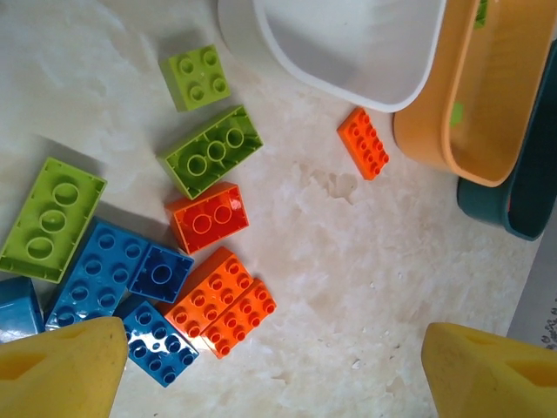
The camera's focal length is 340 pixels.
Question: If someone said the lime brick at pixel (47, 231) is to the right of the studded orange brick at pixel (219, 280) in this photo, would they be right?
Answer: no

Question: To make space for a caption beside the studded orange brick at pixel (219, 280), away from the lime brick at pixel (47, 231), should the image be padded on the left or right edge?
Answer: right

